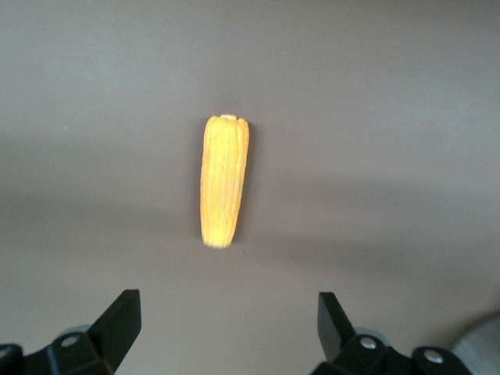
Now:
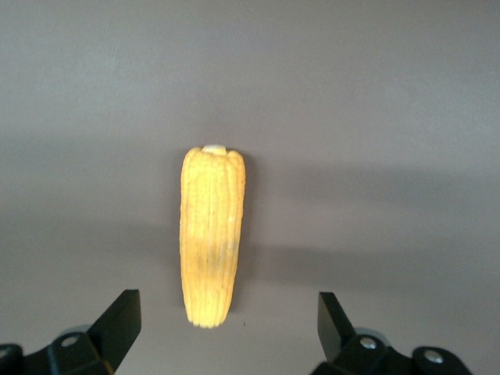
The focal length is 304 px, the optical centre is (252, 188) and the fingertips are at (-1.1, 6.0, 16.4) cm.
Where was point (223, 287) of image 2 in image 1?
[231, 217]
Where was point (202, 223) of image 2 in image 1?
[218, 167]
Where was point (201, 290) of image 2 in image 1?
[215, 216]
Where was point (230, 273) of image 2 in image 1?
[235, 207]
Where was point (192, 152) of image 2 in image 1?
[213, 117]
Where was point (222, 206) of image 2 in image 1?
[233, 155]
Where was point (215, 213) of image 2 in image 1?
[228, 160]
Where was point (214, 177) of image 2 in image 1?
[228, 134]
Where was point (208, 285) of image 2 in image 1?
[220, 213]
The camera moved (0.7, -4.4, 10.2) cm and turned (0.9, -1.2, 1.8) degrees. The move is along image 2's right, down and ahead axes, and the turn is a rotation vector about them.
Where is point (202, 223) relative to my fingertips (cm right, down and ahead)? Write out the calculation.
Match in image 1: (218, 167)
Lens distortion: small
Without the rotation = (218, 167) rotated by (-0.9, 1.2, -1.8) degrees = (224, 173)
Disparity in y = 173 − 223 = -50 px
Pixels from centre = 173 − 188 = -15 px
Depth = (focal length × move down − pixels from centre × move ahead) ÷ disparity = (304 × (-4.4) − (-15) × 10.2) ÷ (-50) = (-1337.6 − (-153)) ÷ (-50) = -1184.6 ÷ (-50) = 23.7 cm
Right of the camera = (x − centre x) × depth ÷ focal length = (202 − 252) × 23.7 ÷ 304 = -3.9 cm
Down from the camera = (y − centre y) × depth ÷ focal length = (223 − 188) × 23.7 ÷ 304 = 2.7 cm
Offset = (right, down, depth) − fingertips = (-3.9, 2.7, 23.7) − (-1.1, 6.0, 16.4) = (-2.8, -3.3, 7.3) cm
If I closed now, would that point be between the fingertips? no
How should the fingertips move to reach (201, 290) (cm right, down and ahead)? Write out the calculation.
Match in image 1: (215, 216)
Lens distortion: small
Without the rotation = (215, 216) rotated by (-0.9, 1.2, -1.8) degrees = (222, 222)
Disparity in y = 222 − 290 = -68 px
Pixels from centre = 222 − 188 = 34 px
Depth = (focal length × move down − pixels from centre × move ahead) ÷ disparity = (304 × (-4.4) − 34 × 10.2) ÷ (-68) = (-1337.6 − 346.8) ÷ (-68) = -1684.4 ÷ (-68) = 24.8 cm
Right of the camera = (x − centre x) × depth ÷ focal length = (201 − 252) × 24.8 ÷ 304 = -4.2 cm
Down from the camera = (y − centre y) × depth ÷ focal length = (290 − 188) × 24.8 ÷ 304 = 8.3 cm
Offset = (right, down, depth) − fingertips = (-4.2, 8.3, 24.8) − (-1.1, 6.0, 16.4) = (-3.1, 2.3, 8.4) cm
If I closed now, would that point be between the fingertips? no
